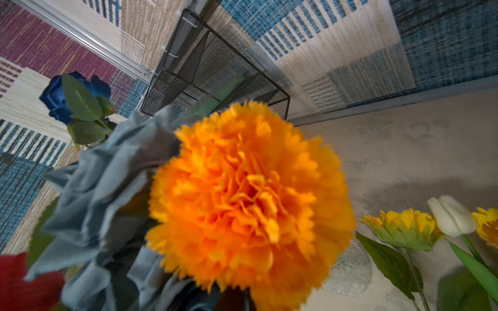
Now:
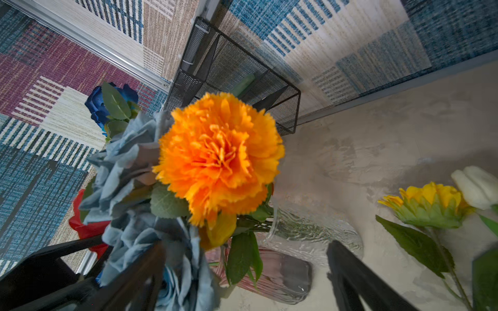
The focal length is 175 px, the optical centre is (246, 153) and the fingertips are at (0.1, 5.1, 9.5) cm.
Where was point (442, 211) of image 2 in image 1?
[417, 236]
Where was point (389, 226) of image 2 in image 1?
[367, 244]
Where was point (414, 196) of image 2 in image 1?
[394, 220]
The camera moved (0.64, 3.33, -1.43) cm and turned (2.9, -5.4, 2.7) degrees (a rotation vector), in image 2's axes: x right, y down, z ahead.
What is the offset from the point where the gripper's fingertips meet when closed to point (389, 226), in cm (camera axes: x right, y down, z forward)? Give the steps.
In image 1: (367, 244)
Lens distortion: small, but non-square pixels can throw off triangulation
Depth by eye ~ 24.5 cm
Right of the camera ~ 20.1 cm
Down from the camera ~ 9.6 cm
From the fingertips = (right, down, depth) - fingertips = (20.1, 9.6, 24.5) - (0.1, 5.1, 9.5) = (20.0, 4.5, 15.0) cm
Is that point where the fingertips would close? no
